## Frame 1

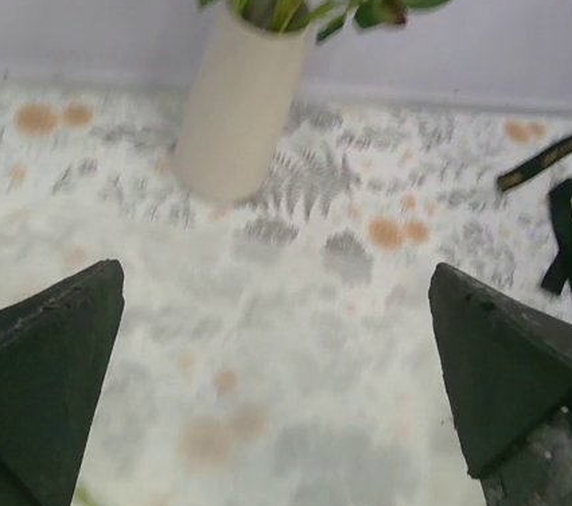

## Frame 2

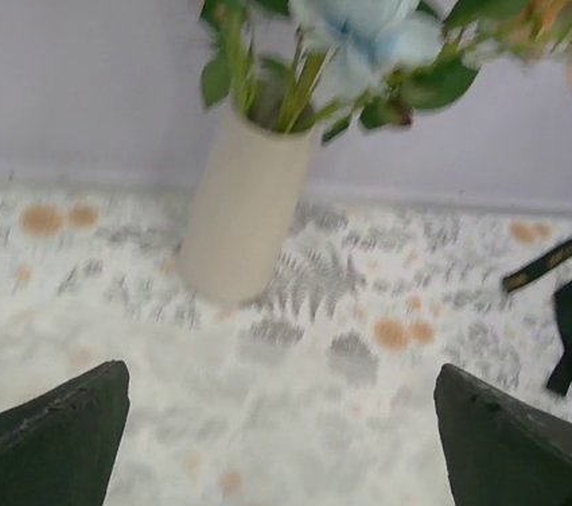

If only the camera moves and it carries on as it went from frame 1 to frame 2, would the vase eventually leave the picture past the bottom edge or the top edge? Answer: the bottom edge
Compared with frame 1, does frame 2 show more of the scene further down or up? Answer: up
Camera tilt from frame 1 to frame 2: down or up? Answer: up
